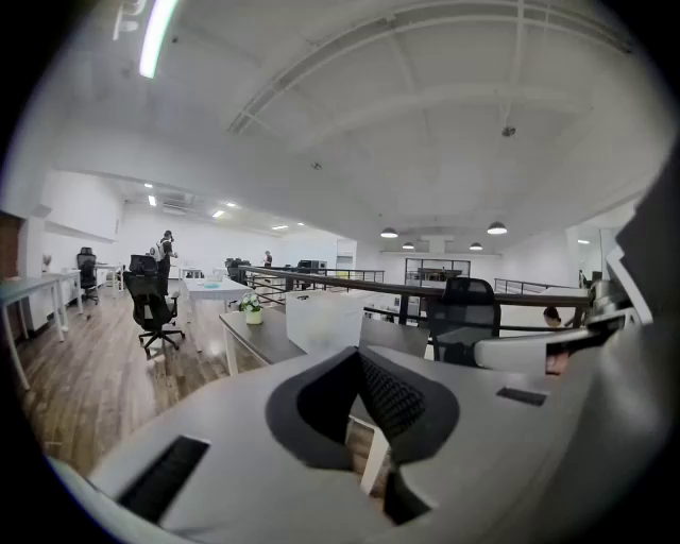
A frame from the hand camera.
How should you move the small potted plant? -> Grip it gently by the pot and keep it upright so the leaves aren't crushed and nothing spills.
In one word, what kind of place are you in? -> Office
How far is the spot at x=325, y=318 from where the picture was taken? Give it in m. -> ~0.56 meters
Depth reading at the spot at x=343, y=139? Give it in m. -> ~2.49 meters
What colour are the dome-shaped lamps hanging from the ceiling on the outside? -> Dark grey or black
